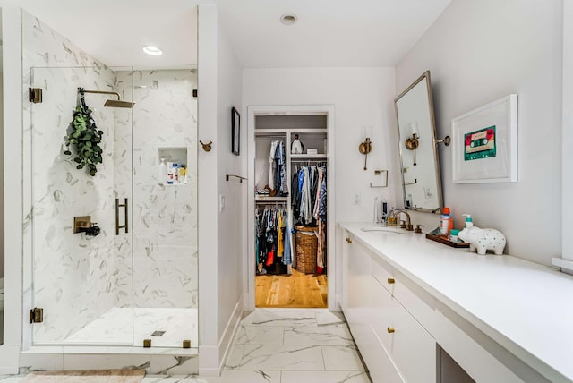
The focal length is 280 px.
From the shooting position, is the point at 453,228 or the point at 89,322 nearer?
the point at 453,228

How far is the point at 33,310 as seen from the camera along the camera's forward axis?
6.42 feet

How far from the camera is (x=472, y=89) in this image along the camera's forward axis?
1.72m

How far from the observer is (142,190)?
2527mm

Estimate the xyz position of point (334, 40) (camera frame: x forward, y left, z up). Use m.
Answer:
(2.39, -0.41, 1.28)

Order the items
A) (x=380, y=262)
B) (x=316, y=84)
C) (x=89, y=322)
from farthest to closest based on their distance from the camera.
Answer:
(x=316, y=84) → (x=89, y=322) → (x=380, y=262)

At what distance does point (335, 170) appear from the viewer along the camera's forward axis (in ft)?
9.68

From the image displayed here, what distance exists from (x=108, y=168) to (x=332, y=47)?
2.32m

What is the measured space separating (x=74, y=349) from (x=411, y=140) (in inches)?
118

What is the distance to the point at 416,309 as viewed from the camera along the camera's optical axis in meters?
1.15

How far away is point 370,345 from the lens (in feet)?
5.78

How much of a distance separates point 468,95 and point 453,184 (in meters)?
0.58

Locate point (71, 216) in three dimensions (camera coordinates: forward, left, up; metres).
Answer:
(2.30, 1.76, -0.20)

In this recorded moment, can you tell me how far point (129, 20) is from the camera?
2045mm

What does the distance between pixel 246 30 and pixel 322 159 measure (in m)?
2.38

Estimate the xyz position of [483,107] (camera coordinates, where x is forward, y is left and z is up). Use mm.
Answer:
(1554, -1089, 462)

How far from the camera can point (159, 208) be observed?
8.66 ft

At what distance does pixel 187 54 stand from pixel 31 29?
1.07 meters

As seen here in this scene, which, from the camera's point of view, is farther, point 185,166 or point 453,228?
point 185,166

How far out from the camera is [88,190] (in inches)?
96.7

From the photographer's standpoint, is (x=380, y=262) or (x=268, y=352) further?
(x=268, y=352)

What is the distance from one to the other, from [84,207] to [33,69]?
108 centimetres

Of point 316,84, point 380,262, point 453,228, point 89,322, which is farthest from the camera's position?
point 316,84
